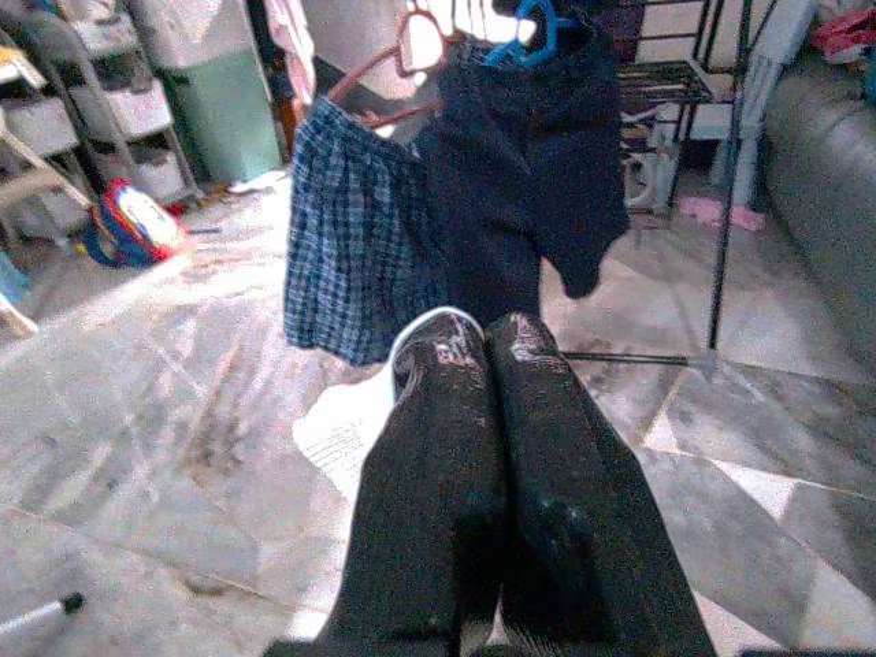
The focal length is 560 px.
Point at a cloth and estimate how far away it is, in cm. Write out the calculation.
Position in the image: (360, 279)
Edge pixels: (290, 228), (431, 237)
Size in the image = √((431 − 290)² + (237 − 228)²) = 141 px
Actual size ≈ 15.8 cm
Distance = focal length × actual size ÷ size in the image = 560 × 15.8 ÷ 141 = 62.8 cm
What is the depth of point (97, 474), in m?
1.114
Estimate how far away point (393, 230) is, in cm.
61.7
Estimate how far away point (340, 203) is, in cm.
58.5
